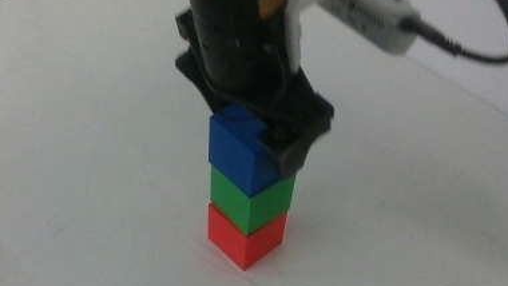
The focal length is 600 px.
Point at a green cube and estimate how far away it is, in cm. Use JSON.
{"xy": [253, 211], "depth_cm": 47.5}
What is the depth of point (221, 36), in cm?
32.6
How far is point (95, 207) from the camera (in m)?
0.581
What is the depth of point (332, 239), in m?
0.572
